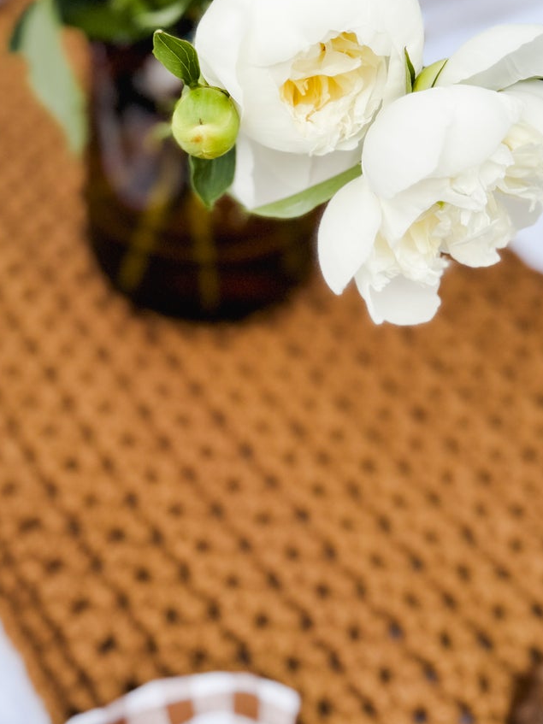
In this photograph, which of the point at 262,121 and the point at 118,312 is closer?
the point at 262,121

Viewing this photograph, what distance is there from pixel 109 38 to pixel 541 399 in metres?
0.30

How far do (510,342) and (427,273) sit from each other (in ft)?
1.15

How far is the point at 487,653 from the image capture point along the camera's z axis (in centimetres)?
54

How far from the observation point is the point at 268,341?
2.15 ft

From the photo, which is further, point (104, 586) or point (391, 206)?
point (104, 586)

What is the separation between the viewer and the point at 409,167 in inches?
12.1

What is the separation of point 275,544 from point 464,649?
0.32 ft

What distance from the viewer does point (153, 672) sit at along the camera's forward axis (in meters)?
0.52

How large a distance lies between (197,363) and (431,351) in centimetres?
13

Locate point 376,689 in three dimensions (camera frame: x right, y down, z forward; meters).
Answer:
(0.05, 0.14, 0.53)

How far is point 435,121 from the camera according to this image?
1.00 feet

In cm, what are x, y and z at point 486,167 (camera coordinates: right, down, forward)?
(6, -5, 32)

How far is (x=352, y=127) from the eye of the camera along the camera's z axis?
0.32m

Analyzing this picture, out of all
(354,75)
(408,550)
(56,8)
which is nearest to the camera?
(354,75)

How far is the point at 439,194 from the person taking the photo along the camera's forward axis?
1.03 ft

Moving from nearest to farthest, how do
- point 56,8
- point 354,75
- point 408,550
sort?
1. point 354,75
2. point 56,8
3. point 408,550

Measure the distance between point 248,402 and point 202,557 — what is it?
10cm

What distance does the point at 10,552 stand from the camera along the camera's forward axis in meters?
0.56

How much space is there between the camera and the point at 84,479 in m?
0.59

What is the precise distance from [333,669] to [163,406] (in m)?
0.17

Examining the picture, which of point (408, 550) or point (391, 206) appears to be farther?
point (408, 550)

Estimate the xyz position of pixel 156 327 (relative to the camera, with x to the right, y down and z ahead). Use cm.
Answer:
(-7, -2, 65)
